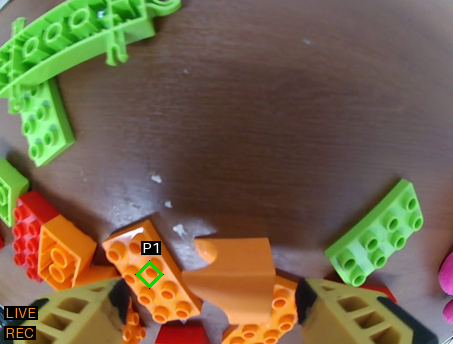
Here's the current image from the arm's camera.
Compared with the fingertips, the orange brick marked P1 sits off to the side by 3.9 centimeters left.
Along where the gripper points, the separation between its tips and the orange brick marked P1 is 2.0 centimeters.
